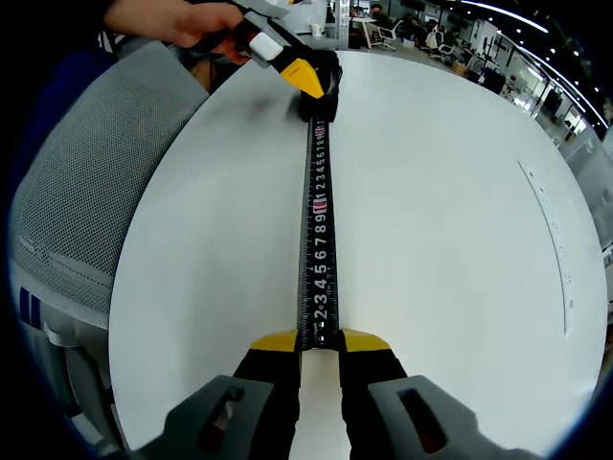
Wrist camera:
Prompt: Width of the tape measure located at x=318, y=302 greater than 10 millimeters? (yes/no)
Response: Yes.

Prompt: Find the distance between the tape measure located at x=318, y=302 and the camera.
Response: 0.118 meters.

